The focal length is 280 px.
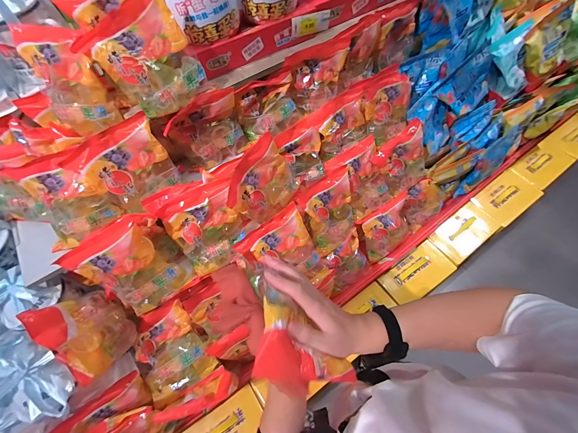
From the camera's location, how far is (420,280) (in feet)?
2.64

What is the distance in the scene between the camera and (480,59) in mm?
745

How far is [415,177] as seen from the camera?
78.9 centimetres

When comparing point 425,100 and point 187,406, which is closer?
point 187,406

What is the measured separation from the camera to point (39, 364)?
0.51 m

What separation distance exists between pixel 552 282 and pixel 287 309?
70.62 inches

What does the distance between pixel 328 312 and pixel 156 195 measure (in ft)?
1.34

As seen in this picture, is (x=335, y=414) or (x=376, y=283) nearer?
(x=335, y=414)

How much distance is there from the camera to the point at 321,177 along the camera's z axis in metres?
0.71

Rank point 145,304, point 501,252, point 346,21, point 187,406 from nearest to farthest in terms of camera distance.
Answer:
point 187,406 < point 145,304 < point 346,21 < point 501,252

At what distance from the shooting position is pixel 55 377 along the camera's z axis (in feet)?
1.68

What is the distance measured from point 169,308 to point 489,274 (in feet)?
5.69

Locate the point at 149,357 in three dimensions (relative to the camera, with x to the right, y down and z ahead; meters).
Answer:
(-0.296, 0.300, 0.605)

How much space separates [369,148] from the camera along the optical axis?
0.74 metres

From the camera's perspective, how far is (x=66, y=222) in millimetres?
560

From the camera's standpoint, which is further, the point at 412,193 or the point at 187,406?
the point at 412,193

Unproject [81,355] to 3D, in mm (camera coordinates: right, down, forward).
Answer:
(-363, 243, 496)

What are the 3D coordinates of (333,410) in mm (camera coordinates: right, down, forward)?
(78, 340, 499)

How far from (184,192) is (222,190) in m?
0.07

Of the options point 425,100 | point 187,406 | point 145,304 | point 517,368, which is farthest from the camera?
point 425,100

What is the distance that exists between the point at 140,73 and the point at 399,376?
2.354ft

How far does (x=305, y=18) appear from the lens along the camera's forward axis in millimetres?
619

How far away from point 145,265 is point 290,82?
50.5 centimetres
